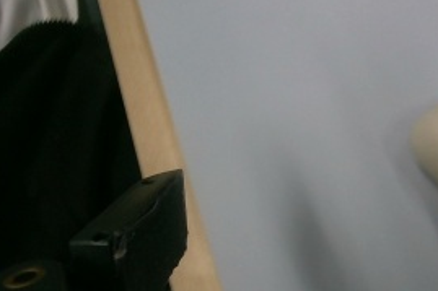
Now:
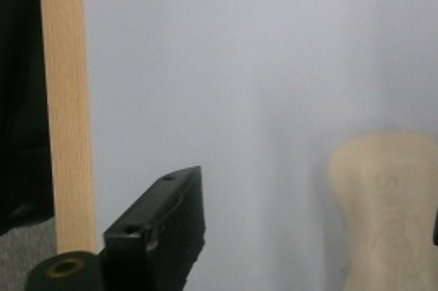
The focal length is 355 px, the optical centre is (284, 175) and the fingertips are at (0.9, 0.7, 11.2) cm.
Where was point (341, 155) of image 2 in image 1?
[419, 129]
